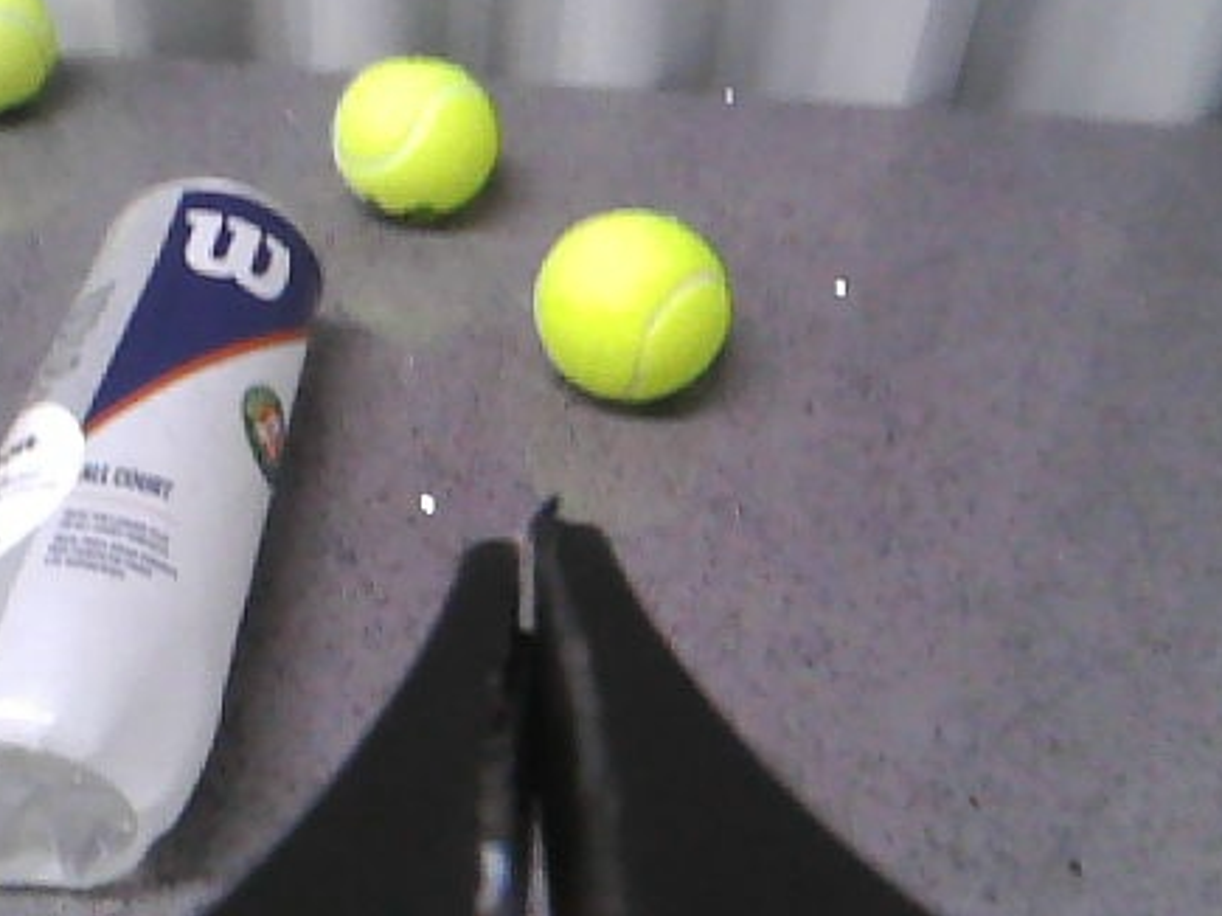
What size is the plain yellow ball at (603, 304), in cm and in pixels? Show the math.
True span ≈ 6.6 cm
Opposite edges: (535, 304), (728, 304)
Apparent span = 728 - 535 = 193 px
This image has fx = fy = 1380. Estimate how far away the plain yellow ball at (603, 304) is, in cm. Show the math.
Depth = focal length · true span / apparent span = 1380 · 6.6 / 193 = 47.2 cm
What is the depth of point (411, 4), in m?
0.681
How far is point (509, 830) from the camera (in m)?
0.078
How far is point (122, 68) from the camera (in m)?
0.672
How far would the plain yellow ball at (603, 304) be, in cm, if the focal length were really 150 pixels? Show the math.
Depth = focal length · true span / apparent span = 150 · 6.6 / 193 = 5.1 cm
